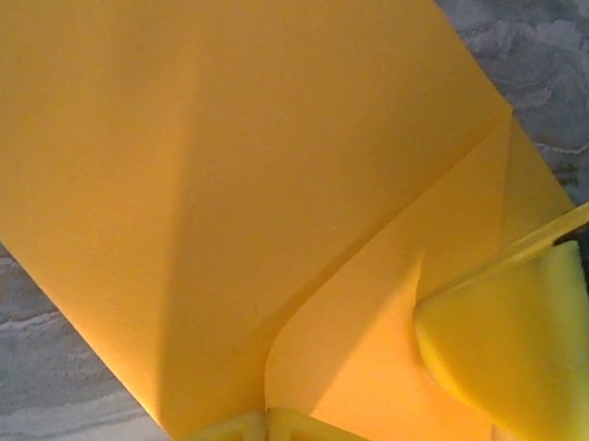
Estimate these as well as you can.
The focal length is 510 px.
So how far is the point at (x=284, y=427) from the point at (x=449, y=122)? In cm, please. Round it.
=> 7 cm.
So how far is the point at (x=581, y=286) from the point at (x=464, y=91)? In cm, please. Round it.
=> 6 cm.
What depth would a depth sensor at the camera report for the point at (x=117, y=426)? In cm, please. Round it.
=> 8 cm.
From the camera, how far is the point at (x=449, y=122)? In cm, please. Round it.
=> 11 cm.
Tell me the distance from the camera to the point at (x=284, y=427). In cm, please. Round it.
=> 8 cm.
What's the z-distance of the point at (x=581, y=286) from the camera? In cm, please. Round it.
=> 7 cm.
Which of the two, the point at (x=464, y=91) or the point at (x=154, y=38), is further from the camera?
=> The point at (x=464, y=91).
